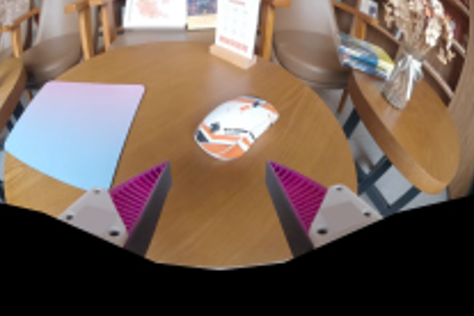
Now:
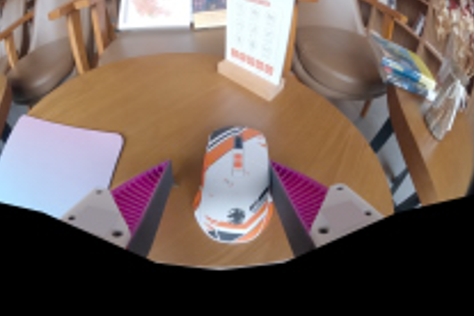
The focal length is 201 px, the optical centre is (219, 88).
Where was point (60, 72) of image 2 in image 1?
[69, 60]
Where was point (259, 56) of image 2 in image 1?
[239, 39]
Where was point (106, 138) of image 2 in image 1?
[127, 89]
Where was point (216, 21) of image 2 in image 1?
[207, 24]
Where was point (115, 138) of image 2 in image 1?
[138, 87]
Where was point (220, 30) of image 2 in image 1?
[211, 31]
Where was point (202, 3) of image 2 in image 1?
[195, 8]
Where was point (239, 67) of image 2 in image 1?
[225, 48]
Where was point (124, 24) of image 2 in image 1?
[129, 23]
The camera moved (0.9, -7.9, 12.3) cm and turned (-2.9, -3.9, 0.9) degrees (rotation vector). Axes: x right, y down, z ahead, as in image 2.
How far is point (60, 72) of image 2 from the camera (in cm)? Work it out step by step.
Match in image 1: (69, 60)
Lens distortion: too large to triangulate
Depth by eye ≈ 55.3 cm
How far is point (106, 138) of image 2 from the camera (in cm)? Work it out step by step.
Match in image 1: (127, 89)
Lens distortion: too large to triangulate
Depth by eye ≈ 22.0 cm
